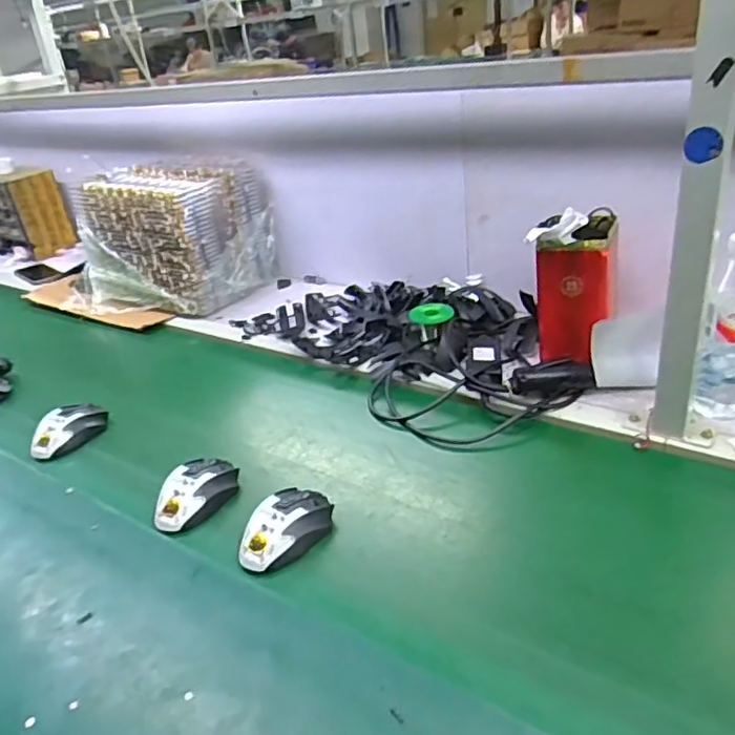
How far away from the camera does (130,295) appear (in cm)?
127.5

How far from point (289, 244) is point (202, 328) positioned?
0.283m

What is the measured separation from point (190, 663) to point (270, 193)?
0.955 metres

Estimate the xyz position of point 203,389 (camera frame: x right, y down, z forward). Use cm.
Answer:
(-27.5, 3.6, 106.8)

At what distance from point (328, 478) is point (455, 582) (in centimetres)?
21.4

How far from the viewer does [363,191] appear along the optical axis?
1203 mm

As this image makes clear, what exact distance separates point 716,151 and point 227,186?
2.839 feet

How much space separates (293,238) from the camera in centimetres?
133.9

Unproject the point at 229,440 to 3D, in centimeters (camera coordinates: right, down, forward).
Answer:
(-18.9, 10.0, 87.3)

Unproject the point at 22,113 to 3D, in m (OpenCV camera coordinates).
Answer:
(-0.918, -0.675, 1.703)

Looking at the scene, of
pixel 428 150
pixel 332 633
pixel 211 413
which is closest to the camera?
pixel 332 633

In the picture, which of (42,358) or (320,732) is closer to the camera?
(320,732)

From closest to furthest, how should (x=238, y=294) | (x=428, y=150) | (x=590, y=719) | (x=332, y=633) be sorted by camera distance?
(x=590, y=719), (x=332, y=633), (x=428, y=150), (x=238, y=294)

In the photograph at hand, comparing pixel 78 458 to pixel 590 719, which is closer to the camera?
pixel 590 719

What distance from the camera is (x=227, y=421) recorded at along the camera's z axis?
0.933 meters

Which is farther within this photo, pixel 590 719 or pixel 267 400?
pixel 267 400

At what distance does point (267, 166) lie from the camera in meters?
1.309

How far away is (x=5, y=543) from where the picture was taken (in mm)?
730

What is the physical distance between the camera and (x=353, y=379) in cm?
100.7

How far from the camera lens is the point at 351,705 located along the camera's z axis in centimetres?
51.3

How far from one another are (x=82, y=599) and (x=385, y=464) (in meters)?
0.358

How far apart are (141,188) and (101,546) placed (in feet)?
2.285

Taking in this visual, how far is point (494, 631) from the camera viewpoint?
1.863 feet
